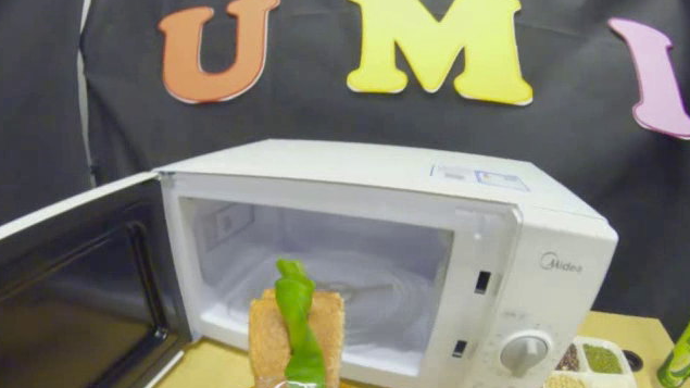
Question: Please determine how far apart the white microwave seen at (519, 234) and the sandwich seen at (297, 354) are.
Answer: Approximately 17.9 cm

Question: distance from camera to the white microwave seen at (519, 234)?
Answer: Approximately 21.7 cm

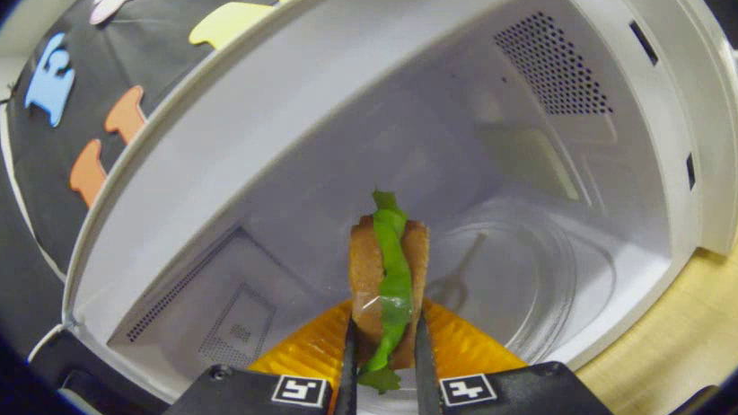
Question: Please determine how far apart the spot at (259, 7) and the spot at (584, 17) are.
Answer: Approximately 55.3 cm

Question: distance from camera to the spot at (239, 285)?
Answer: Approximately 26.4 cm

